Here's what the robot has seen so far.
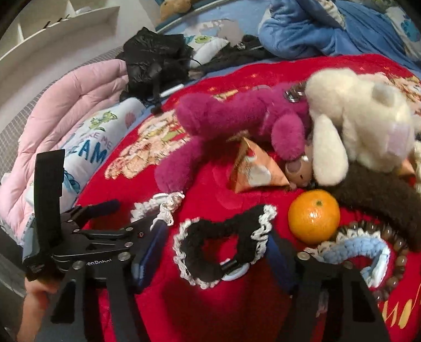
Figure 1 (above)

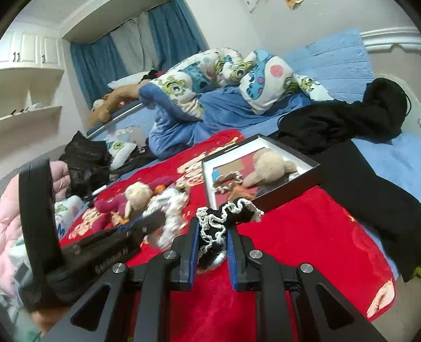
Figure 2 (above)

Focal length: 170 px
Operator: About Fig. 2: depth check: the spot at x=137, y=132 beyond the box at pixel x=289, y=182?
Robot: yes
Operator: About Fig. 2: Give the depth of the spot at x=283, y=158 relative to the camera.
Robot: 38.2 cm
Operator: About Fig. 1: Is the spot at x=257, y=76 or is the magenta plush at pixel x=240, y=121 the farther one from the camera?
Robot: the spot at x=257, y=76
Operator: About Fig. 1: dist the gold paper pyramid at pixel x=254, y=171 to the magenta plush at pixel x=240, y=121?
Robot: 4.7 cm
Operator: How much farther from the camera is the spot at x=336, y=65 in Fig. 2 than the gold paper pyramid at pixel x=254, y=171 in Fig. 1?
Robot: 40.8 cm
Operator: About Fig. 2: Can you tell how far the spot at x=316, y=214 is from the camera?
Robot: 21.1 cm
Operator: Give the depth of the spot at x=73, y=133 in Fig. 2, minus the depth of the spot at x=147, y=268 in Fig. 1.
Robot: 130.7 cm
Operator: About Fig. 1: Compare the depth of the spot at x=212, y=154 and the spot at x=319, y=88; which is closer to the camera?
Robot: the spot at x=319, y=88
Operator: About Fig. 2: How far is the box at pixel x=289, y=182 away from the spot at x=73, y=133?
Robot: 203.5 cm
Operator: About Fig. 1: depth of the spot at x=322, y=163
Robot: 10.1 cm
